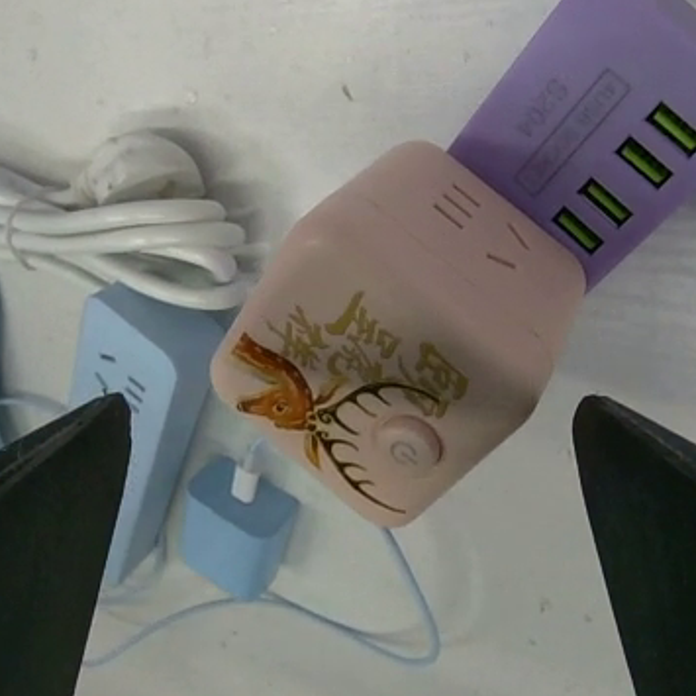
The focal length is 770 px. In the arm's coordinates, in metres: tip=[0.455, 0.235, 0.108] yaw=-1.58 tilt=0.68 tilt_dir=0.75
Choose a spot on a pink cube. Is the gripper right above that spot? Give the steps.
Pink cube: at (412, 359)
Where the gripper would land: (367, 400)
Error right in the picture ~ 0.010 m
Error up in the picture ~ 0.010 m
Picture right, in the arm's axes = (cos(yaw), sin(yaw)) = (cos(-1.58), sin(-1.58)) = (-0.009, -1.000)
Picture up, in the arm's axes = (-sin(yaw), cos(yaw)) = (1.000, -0.009)
Move = error right * picture right + error up * picture up = 0.010 * (-0.009, -1.000) + 0.010 * (1.000, -0.009) = (0.010, -0.010) m
New position = tip + move = (0.455, 0.235) + (0.010, -0.010) = (0.465, 0.225) m
Distance to move = sqrt(0.010**2 + (-0.010)**2) = 0.014 m
Lined up (within 0.02 m)? 0.014 < 0.02, so yes
